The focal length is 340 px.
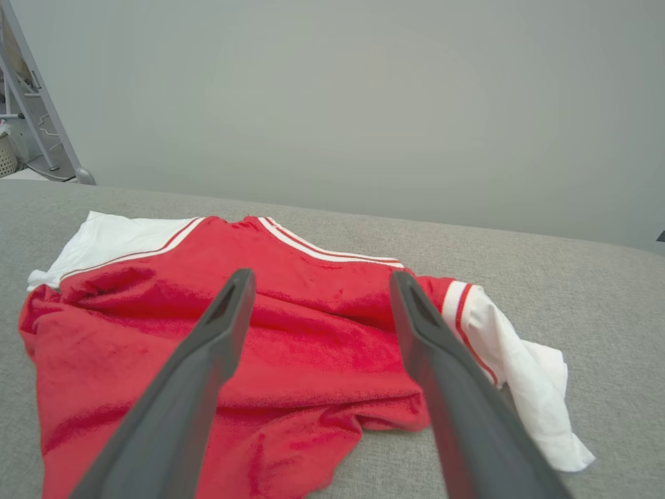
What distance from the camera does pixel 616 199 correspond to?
48.5 cm

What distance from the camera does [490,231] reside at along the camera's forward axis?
14.95 inches

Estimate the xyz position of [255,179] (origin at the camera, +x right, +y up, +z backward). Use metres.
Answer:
(-0.140, 0.128, -0.611)

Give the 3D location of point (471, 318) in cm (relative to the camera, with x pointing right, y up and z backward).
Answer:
(8.4, -4.2, -21.3)

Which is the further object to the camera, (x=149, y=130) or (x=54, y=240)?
(x=149, y=130)

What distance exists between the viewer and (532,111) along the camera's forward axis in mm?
444

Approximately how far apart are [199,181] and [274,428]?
0.561m

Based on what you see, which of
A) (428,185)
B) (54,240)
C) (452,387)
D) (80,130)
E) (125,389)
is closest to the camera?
(452,387)

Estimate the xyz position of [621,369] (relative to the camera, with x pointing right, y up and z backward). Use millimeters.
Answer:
(206, -86, -251)

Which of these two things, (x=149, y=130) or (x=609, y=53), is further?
(x=149, y=130)

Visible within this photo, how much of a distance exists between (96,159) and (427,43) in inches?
26.45

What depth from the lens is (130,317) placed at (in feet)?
0.807

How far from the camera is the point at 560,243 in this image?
0.374 meters

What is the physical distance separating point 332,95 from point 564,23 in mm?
281

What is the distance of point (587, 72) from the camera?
0.403m

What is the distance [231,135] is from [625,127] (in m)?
0.553

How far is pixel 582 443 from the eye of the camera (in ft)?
0.681

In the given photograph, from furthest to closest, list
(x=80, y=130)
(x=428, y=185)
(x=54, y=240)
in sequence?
(x=80, y=130), (x=428, y=185), (x=54, y=240)

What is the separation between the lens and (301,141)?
21.42 inches

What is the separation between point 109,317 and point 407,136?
1.420ft

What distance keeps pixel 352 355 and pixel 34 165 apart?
1.539 meters

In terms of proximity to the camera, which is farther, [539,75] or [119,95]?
[119,95]

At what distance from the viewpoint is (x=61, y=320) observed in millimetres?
209
